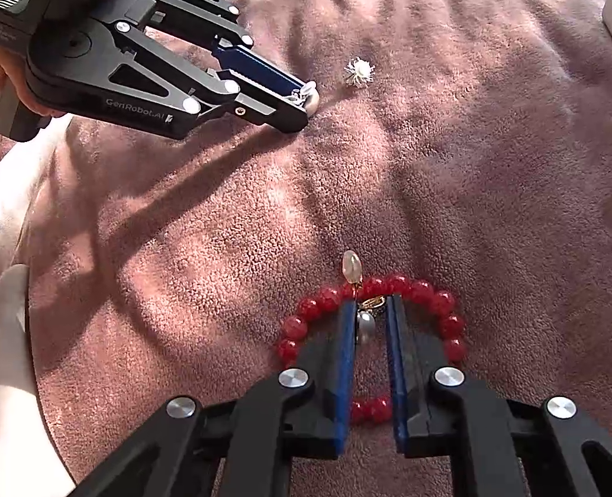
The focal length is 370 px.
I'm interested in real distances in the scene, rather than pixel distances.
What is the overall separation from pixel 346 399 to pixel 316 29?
0.793ft

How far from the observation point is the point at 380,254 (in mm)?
155

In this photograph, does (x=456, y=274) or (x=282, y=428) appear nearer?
(x=282, y=428)

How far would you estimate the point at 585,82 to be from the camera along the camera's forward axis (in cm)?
15.8

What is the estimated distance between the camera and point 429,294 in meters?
0.14

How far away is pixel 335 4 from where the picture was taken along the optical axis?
236 mm

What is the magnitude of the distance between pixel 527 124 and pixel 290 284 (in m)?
0.15

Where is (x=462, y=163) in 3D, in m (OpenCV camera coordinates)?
(0.076, -0.041, 0.162)

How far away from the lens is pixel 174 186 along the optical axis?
7.72 inches

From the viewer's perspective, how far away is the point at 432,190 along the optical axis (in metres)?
0.16

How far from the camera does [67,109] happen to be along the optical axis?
0.390 ft

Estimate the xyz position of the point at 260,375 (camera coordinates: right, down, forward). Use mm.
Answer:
(-20, 53, 145)

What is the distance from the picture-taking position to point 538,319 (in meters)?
0.12

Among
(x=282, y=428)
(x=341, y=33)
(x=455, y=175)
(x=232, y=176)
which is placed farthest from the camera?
(x=341, y=33)

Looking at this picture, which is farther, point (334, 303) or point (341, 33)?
point (341, 33)

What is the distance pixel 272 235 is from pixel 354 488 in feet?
0.38

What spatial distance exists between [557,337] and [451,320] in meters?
0.05
